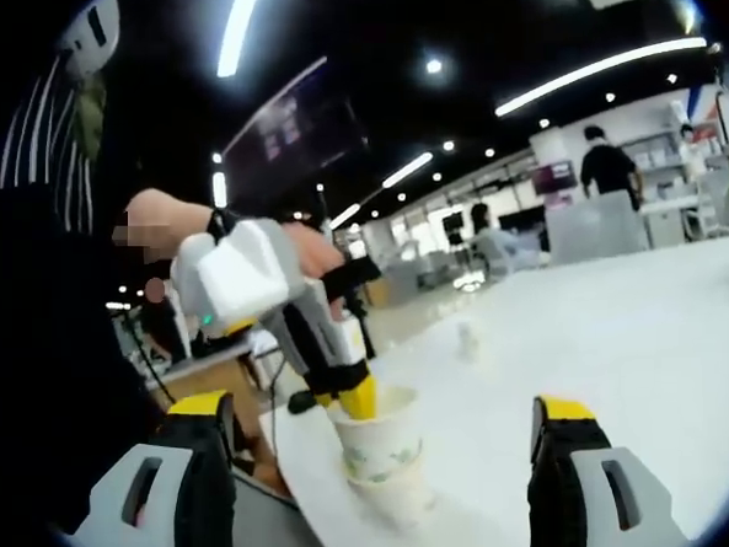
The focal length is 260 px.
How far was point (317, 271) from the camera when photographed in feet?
0.626

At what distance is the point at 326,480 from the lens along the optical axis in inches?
10.39

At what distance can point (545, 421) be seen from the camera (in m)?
0.066

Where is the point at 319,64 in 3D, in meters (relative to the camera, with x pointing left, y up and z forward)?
(0.139, 0.593, 0.556)

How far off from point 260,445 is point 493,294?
42.60 inches

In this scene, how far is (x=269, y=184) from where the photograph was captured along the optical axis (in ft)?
2.491

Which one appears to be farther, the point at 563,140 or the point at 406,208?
the point at 406,208

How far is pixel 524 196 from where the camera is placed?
178.70 inches

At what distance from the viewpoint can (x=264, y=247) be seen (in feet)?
0.519

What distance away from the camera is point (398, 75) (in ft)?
7.425

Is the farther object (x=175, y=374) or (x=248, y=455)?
(x=175, y=374)

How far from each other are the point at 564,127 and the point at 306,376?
5399mm

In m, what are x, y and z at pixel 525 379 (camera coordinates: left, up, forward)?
(-0.254, -0.167, 0.332)

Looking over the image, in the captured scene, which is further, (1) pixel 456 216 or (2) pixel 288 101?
(1) pixel 456 216

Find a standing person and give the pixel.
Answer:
[610, 169]

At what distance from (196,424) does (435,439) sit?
31.8 cm

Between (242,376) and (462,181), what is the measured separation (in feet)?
17.489

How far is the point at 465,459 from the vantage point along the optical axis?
0.231m
